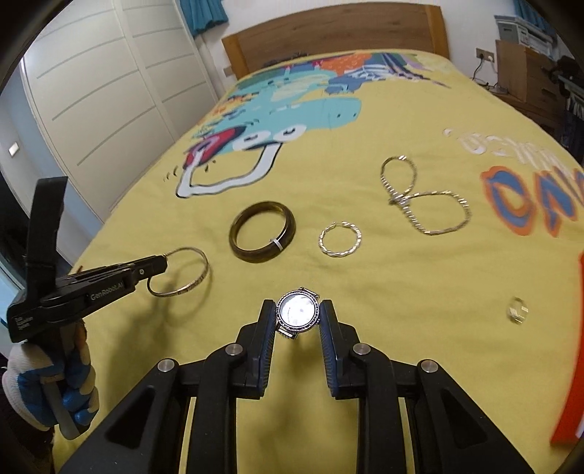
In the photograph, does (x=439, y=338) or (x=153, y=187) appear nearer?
(x=439, y=338)

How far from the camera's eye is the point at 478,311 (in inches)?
4.79

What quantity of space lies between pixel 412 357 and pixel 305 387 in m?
0.076

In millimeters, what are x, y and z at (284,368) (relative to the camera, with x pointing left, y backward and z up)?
(9, -147, -86)

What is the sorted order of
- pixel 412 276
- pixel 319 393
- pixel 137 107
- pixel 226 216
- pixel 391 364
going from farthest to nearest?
pixel 137 107 → pixel 226 216 → pixel 412 276 → pixel 319 393 → pixel 391 364

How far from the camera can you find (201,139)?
58.8 cm

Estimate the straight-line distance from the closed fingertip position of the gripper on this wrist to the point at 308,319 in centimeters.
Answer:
1.5

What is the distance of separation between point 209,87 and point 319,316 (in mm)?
2009

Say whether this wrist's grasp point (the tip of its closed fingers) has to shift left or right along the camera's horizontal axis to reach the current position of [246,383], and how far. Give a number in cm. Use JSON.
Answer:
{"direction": "left", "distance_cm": 1.8}

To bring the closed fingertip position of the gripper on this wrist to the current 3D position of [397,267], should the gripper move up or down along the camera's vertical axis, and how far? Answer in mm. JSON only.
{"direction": "up", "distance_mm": 22}

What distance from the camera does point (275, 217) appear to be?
0.809ft

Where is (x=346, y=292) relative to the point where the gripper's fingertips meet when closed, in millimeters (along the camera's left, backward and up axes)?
(-37, -41, 3)

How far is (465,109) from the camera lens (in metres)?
0.350

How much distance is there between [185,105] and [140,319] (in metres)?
1.593

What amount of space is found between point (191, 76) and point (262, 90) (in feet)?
2.777

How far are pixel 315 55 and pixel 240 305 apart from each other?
1447 mm

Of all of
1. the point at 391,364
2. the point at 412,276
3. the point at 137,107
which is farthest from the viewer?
the point at 137,107

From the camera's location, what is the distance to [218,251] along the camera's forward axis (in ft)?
0.800

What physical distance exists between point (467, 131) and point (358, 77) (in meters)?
0.651

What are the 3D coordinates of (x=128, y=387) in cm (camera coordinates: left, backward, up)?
(19.0, -16.2, -15.6)

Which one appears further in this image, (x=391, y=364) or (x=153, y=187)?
(x=153, y=187)

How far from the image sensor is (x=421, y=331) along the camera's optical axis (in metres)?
0.131

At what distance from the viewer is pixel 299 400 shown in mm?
129

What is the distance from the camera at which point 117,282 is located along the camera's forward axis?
116 mm

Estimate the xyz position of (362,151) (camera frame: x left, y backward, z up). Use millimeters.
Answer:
(-89, -279, 133)

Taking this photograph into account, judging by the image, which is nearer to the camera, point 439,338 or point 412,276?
point 439,338

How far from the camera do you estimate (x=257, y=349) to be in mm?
79
